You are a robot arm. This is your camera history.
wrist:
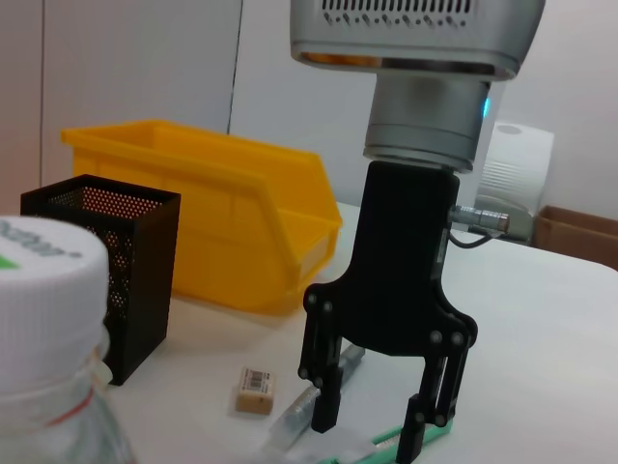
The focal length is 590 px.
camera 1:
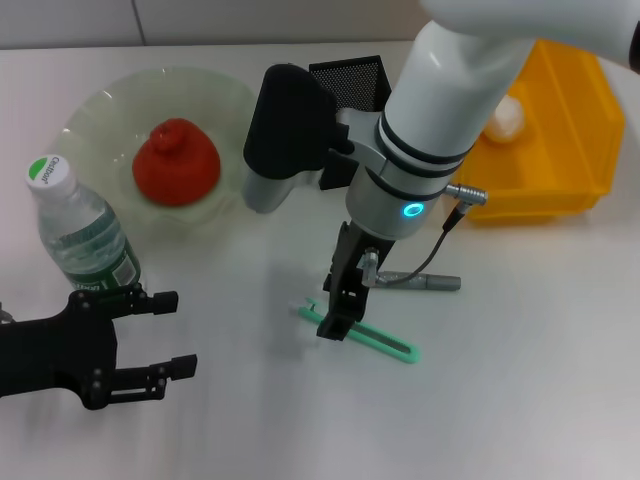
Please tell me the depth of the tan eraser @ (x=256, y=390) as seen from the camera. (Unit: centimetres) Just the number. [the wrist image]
36.5

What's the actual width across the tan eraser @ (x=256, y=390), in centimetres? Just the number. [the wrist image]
2.2

